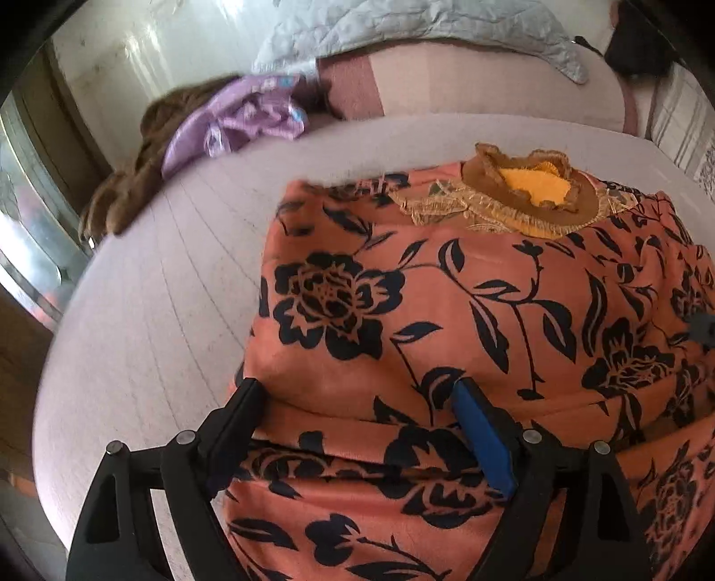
**Question:** Which has the larger depth value, the spot at (554, 127) or the spot at (521, 451)?
**Answer:** spot at (554, 127)

**Question:** Which of the spot at (578, 385) and the purple garment is at the front, depth-wise?
**Answer:** spot at (578, 385)

**Question:** Depth order question: does the spot at (222, 204) come after the spot at (469, 164) going away from the camera? (yes/no)
**Answer:** yes

**Question:** Find a pink bolster and give the pixel.
**Answer:** (469, 85)

